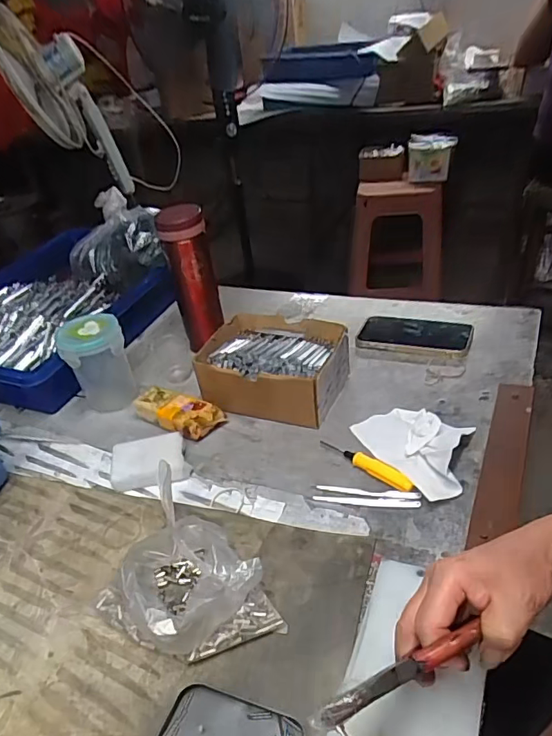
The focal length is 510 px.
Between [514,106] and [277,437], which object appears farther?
[514,106]

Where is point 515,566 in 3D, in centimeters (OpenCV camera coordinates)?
(14.5, 12.2, 29.0)

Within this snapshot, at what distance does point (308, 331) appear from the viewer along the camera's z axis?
2.174 feet

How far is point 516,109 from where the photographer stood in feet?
5.26

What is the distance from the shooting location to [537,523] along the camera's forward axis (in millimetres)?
330

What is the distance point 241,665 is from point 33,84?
178.6 centimetres

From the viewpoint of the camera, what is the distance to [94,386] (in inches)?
26.33

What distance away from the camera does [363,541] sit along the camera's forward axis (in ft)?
1.45

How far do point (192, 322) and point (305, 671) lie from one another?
0.55 metres

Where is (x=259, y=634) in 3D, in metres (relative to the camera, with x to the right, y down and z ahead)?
(-0.014, 0.215, 0.370)

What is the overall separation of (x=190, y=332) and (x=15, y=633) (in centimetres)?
51.1

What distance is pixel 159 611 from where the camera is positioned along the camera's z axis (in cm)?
35.7

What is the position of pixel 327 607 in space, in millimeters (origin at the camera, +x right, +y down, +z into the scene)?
(43, 200, 388)

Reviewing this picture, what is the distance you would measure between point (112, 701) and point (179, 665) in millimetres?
56

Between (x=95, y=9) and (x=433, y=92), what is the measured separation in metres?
1.30

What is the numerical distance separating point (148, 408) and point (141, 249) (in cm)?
29.5

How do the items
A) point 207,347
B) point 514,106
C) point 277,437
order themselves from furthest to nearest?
point 514,106, point 207,347, point 277,437

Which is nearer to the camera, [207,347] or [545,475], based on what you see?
[207,347]

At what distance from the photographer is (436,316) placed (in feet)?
2.42

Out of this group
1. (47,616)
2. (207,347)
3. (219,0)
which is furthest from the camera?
(219,0)

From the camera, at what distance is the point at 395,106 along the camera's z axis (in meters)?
1.72

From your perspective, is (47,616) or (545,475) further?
(545,475)

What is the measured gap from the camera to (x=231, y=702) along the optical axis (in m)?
0.33
